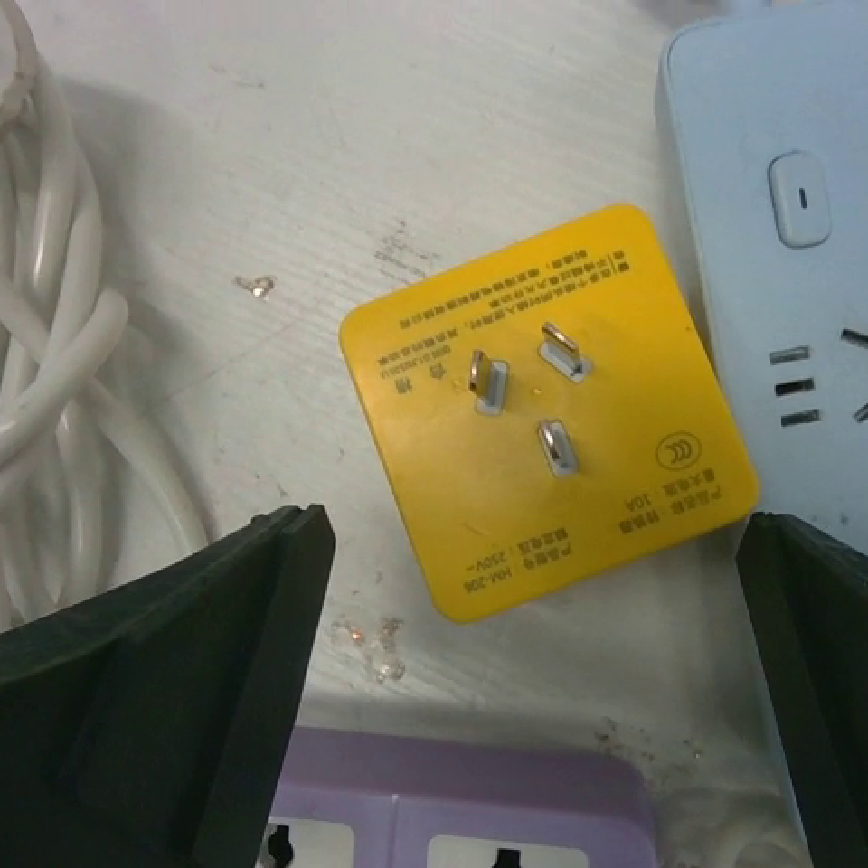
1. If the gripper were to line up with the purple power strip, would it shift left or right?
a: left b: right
a
